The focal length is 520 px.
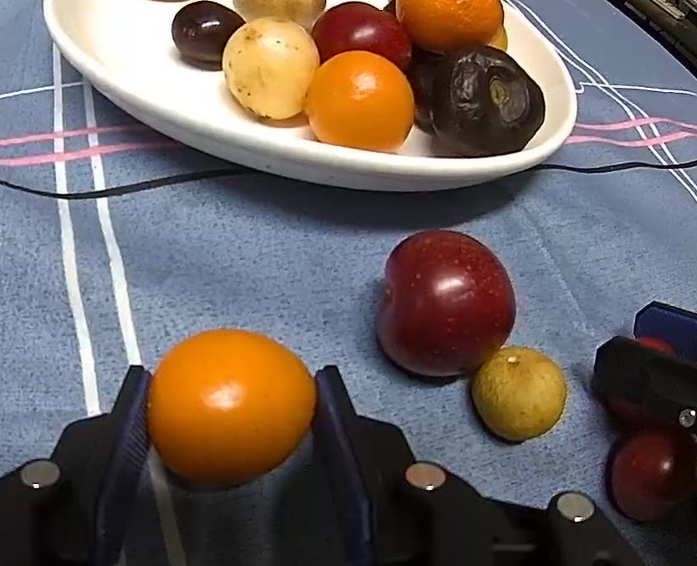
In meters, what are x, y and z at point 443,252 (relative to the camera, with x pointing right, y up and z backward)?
(0.025, 0.008, -0.133)

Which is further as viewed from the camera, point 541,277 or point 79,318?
point 541,277

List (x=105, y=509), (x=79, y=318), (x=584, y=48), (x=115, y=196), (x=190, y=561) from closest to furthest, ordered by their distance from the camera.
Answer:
(x=105, y=509)
(x=190, y=561)
(x=79, y=318)
(x=115, y=196)
(x=584, y=48)

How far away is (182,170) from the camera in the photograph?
6.58 inches

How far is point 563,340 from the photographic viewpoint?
16.9 centimetres

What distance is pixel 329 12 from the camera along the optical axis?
0.186 metres

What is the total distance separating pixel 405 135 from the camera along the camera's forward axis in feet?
0.563

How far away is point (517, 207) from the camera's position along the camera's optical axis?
0.201 m

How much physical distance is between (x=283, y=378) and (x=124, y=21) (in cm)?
20.3

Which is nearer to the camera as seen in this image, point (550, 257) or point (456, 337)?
point (456, 337)

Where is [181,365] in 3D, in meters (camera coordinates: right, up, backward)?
(-0.034, -0.018, -0.103)

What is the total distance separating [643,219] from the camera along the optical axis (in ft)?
0.734

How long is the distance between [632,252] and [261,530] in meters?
0.188

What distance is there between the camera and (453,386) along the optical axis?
0.148 meters

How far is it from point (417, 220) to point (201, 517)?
0.121 metres

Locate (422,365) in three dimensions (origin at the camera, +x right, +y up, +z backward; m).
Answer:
(0.020, -0.022, -0.135)

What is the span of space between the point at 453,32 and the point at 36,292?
17.4 centimetres

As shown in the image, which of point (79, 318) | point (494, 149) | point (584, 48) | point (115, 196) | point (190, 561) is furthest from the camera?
point (584, 48)

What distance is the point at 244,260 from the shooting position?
15.5 cm

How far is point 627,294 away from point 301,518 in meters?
0.154

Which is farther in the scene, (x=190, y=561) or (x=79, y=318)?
(x=79, y=318)

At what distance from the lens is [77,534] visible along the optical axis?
0.207 feet

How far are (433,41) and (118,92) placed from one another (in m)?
0.121
